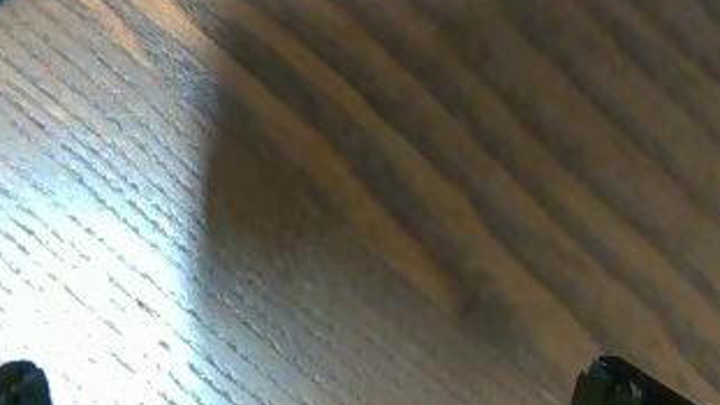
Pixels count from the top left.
Distance from camera to pixel (x=512, y=174) minus distance to pixel (x=10, y=385): what is it? Use centimetres. Number only.
Answer: 6.4
what's the real distance pixel (x=10, y=385) to pixel (x=489, y=251)
Use centimetres. Number only.
Answer: 9.4
At what distance from the camera does pixel (x=290, y=202) appear? Use centimetres. Number only.
Answer: 14.8
How much distance separates the camera from pixel (x=667, y=15)? Use centimetres. Number only.
Answer: 14.9
How far from the camera would you say pixel (x=265, y=158) is? Use centimetres. Number only.
Answer: 14.6
Checking: how far is pixel (x=667, y=15) from pixel (x=265, y=158)? Use centimetres. Number only.
Answer: 8.4
